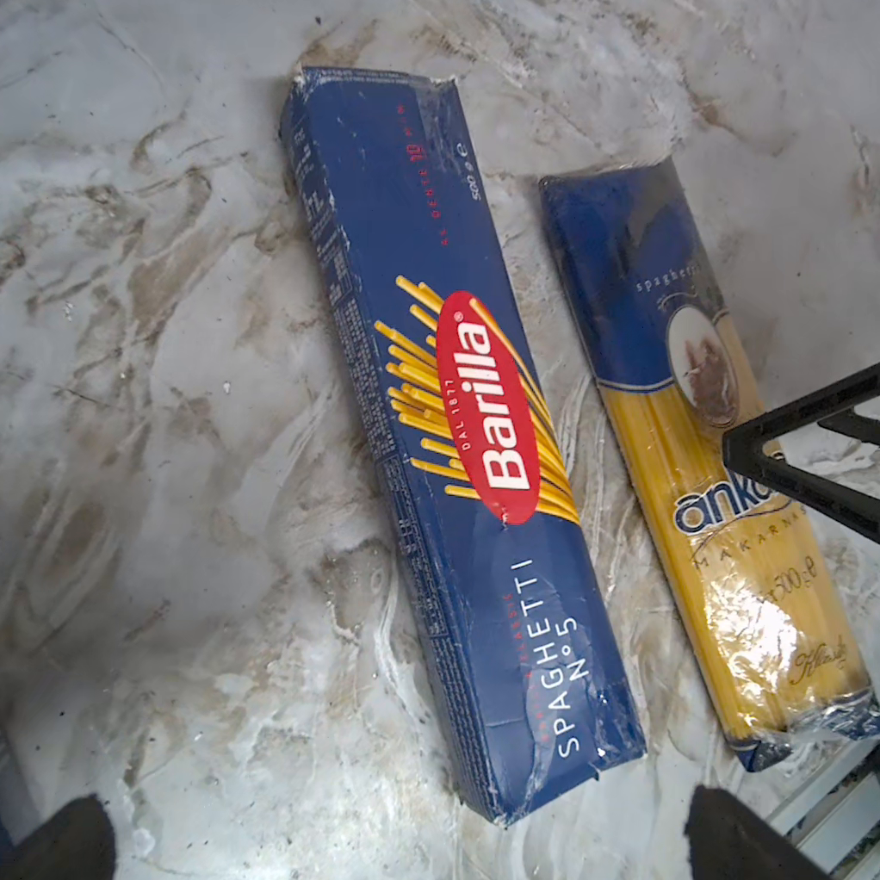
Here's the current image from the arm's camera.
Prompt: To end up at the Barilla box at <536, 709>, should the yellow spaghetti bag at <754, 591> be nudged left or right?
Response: left

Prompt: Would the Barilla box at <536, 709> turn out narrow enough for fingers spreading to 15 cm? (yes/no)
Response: yes

